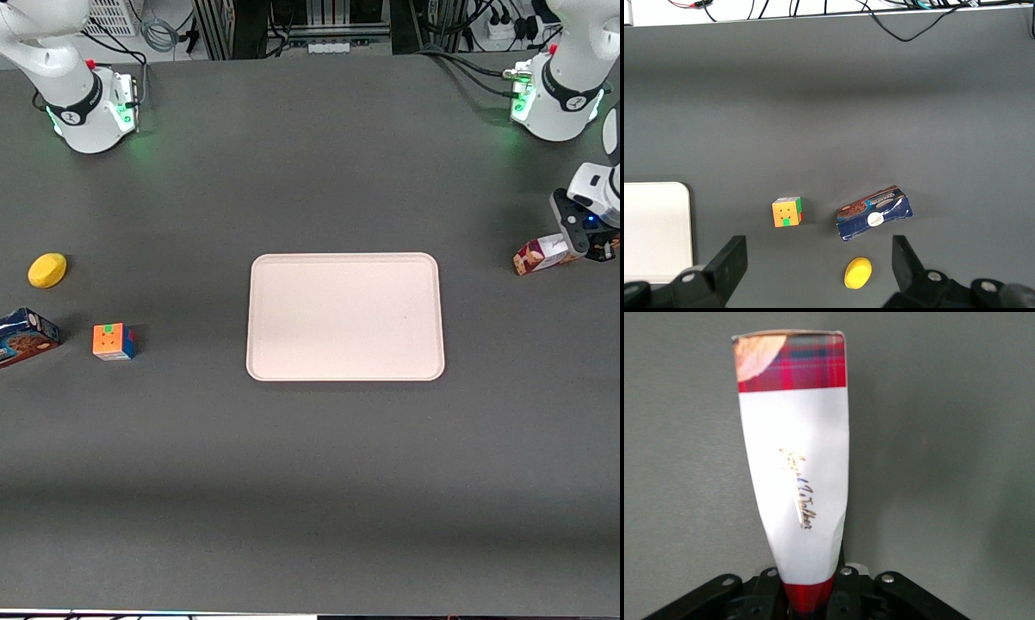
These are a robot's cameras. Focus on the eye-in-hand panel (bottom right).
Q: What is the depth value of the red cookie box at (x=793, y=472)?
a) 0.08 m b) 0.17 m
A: a) 0.08 m
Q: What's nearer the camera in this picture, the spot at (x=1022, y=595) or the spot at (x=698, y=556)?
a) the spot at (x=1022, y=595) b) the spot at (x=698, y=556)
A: b) the spot at (x=698, y=556)
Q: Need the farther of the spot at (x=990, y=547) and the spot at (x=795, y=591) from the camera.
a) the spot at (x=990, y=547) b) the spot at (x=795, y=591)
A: a) the spot at (x=990, y=547)
